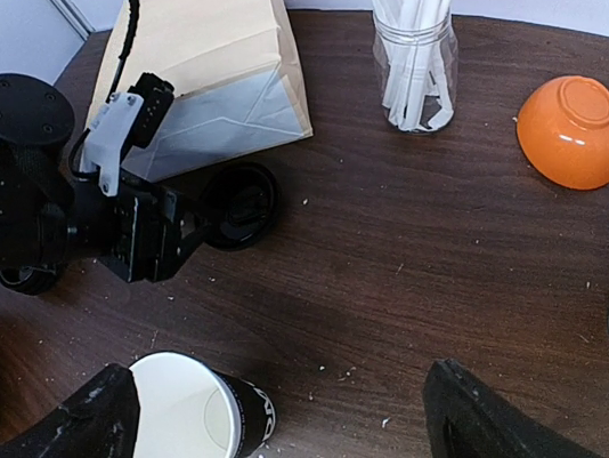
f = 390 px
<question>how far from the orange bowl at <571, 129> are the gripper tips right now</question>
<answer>about 0.312 meters</answer>
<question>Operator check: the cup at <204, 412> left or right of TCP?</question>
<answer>left</answer>
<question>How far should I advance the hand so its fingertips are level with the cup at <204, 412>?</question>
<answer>about 0.117 meters</answer>
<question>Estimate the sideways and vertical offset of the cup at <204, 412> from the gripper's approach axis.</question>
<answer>left: 0.059 meters / down: 0.200 meters</answer>
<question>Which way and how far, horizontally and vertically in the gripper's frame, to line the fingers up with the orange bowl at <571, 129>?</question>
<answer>right: 0.247 meters / up: 0.025 meters</answer>
